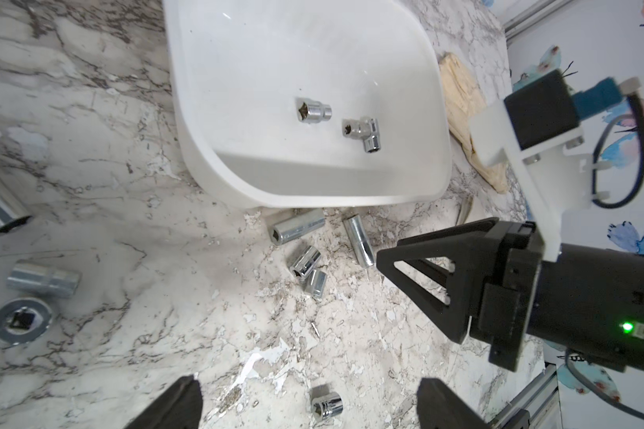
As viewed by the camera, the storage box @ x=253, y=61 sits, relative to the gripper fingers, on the left.
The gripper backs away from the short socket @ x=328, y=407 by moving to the left.
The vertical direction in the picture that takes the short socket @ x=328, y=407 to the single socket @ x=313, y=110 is up.
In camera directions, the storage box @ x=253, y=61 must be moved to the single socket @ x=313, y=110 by 5cm right, 3cm down and 2cm forward.
